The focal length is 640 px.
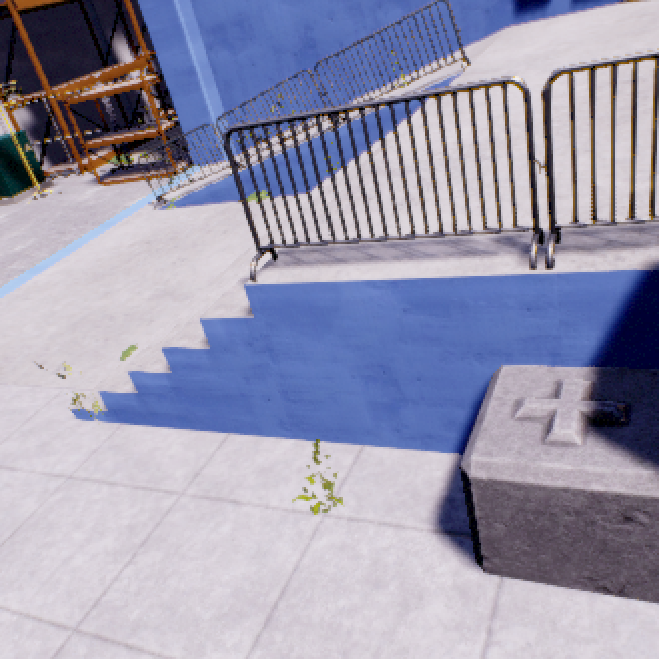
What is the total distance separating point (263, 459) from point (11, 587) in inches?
79.7

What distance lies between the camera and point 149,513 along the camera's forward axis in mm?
4772

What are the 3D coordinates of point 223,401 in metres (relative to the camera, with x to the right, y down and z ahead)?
(-0.89, 0.62, 5.28)

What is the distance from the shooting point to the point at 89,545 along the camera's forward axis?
4.61 m

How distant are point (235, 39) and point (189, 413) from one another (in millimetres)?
11246

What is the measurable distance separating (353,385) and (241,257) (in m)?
4.63

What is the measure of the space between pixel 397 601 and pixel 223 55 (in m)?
13.7

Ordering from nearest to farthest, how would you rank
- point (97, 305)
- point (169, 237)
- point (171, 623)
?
point (171, 623) < point (97, 305) < point (169, 237)

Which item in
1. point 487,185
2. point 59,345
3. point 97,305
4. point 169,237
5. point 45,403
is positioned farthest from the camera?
point 169,237

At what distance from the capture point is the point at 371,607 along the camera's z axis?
358 centimetres

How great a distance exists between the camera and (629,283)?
3.48m

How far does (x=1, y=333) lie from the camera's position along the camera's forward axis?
9.18 metres

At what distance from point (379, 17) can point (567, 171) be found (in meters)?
9.40

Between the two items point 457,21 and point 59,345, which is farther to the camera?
point 457,21

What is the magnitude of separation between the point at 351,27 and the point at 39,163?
1001 cm

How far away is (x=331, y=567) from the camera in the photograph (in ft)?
12.8

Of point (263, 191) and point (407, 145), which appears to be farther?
point (263, 191)

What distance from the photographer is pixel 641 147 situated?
198 inches

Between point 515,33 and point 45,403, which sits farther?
point 515,33

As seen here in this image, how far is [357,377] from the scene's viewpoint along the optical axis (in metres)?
4.57

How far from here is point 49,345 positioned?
838cm

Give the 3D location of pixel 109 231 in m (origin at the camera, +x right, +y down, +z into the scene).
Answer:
(-4.30, -1.84, 12.62)

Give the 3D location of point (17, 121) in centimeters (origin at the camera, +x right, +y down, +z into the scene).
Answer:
(-910, -594, 1908)
